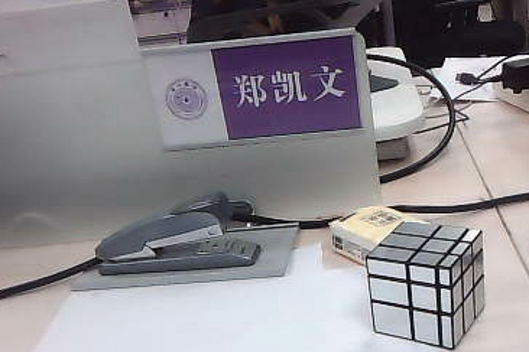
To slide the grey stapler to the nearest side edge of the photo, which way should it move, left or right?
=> left
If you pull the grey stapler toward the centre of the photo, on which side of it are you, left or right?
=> right
